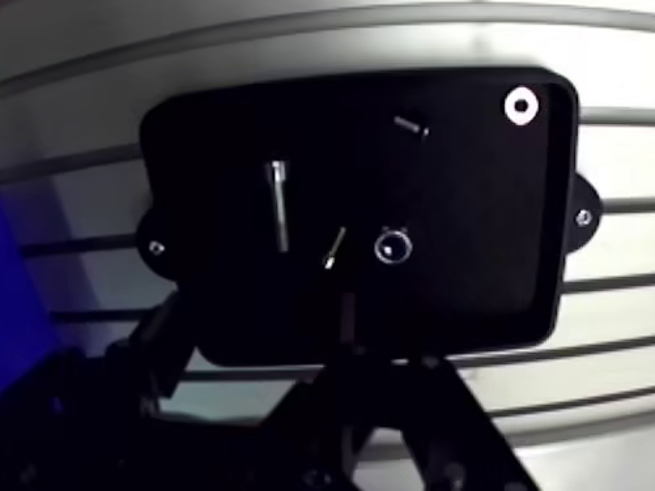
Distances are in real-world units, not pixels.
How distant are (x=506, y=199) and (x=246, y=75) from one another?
0.138m

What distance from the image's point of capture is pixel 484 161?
22.8 cm

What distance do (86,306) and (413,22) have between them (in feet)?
0.812

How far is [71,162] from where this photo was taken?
0.248 meters

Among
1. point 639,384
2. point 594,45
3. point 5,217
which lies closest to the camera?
point 594,45

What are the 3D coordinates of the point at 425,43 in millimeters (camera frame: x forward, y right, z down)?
(208, 43, -91)

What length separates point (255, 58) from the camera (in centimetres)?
21.6

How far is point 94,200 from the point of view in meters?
0.254

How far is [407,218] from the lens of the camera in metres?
0.245

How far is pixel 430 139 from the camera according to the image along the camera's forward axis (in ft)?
0.739

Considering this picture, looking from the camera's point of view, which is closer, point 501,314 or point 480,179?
point 480,179

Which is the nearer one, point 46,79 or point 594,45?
point 594,45

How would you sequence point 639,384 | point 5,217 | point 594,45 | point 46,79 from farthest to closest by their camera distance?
point 639,384, point 5,217, point 46,79, point 594,45

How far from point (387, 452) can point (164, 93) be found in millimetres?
270

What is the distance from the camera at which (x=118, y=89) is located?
225 mm

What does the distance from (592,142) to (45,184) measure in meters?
0.296

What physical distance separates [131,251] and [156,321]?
13.2 cm

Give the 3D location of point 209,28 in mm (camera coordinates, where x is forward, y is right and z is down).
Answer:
(212, -55, -101)

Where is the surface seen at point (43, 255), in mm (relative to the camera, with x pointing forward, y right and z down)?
(274, -176, 5)

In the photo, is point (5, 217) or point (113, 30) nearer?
point (113, 30)

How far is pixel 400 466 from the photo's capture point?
12.94 inches

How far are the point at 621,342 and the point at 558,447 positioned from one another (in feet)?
0.307

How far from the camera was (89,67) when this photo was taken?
0.223m
